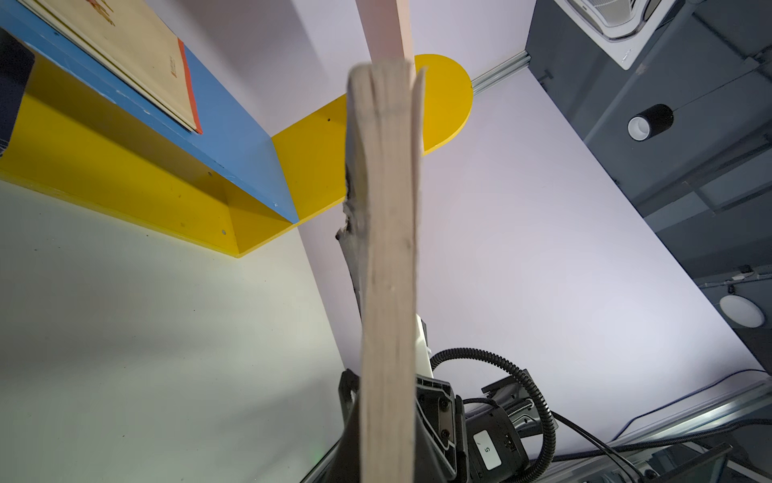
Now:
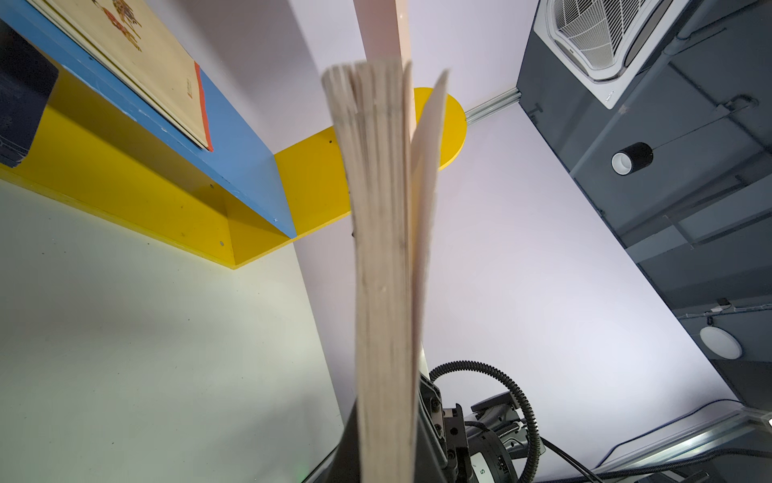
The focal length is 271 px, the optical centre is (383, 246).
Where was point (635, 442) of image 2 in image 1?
[654, 415]
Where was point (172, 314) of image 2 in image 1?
[177, 306]
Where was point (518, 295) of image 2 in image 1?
[530, 271]
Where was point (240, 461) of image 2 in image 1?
[255, 446]
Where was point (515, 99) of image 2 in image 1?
[524, 64]
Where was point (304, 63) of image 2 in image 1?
[299, 41]
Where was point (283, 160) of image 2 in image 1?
[281, 143]
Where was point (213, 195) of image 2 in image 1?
[212, 183]
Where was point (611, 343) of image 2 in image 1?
[628, 317]
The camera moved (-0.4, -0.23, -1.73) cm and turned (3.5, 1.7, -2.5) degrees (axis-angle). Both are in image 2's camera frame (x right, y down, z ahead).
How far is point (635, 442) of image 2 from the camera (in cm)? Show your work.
In image 1: (654, 415)
Lens distortion: small, but non-square pixels can throw off triangulation
Depth by eye ≈ 69.1 cm
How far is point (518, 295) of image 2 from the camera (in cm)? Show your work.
In image 1: (530, 271)
Lens distortion: small
Without the rotation = (530, 271) rotated by (-3.5, -1.7, 2.5) degrees = (519, 293)
Disparity in y = 293 - 295 = -2 px, too small to triangulate
Depth by eye ≈ 81.3 cm
